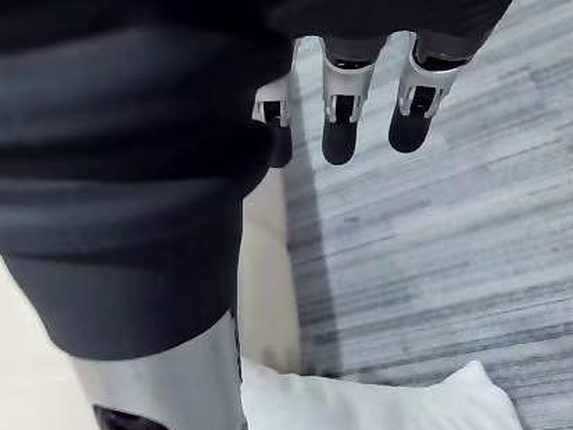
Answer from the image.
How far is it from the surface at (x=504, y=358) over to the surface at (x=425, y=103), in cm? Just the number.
42.0
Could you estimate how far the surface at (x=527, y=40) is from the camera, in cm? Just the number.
60.9
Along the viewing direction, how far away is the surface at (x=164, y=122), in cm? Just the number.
4.8
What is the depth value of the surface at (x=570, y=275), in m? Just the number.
0.474
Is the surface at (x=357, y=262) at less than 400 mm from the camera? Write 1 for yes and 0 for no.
0
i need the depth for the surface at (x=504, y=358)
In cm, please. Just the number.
46.8
